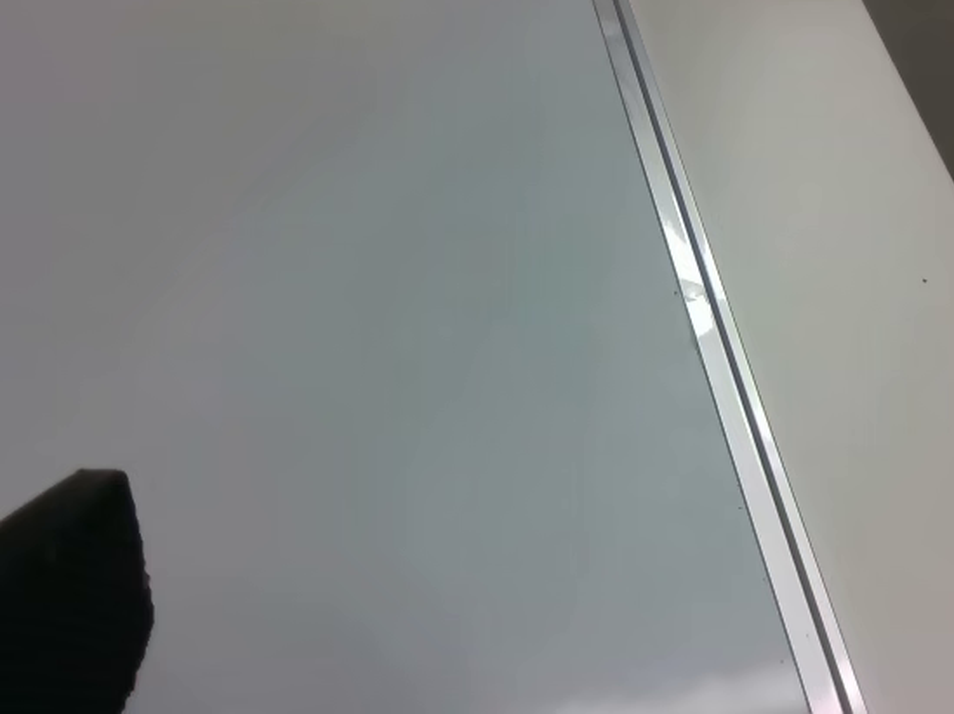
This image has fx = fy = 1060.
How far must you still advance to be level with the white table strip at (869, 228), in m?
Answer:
around 0.337 meters
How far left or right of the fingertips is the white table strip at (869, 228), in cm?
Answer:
14.3 centimeters right
